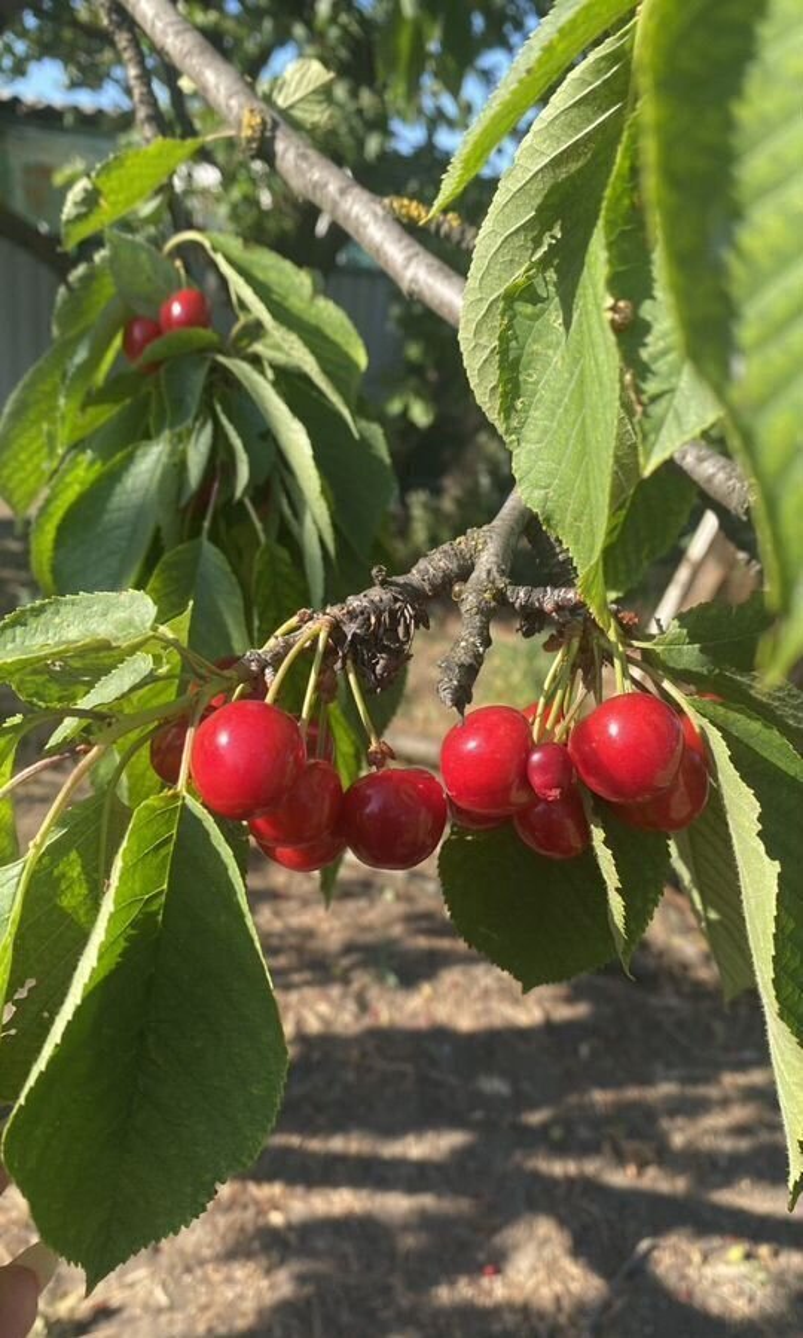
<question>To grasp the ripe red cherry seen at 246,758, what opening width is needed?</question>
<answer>approx. 2.1 cm</answer>
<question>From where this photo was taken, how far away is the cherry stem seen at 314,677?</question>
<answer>approx. 30.2 cm</answer>
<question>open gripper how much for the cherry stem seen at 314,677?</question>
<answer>approx. 0.2 cm</answer>
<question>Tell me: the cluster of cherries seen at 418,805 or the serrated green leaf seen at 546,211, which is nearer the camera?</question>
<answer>the serrated green leaf</answer>
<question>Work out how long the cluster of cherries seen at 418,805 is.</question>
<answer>approx. 10.2 cm</answer>
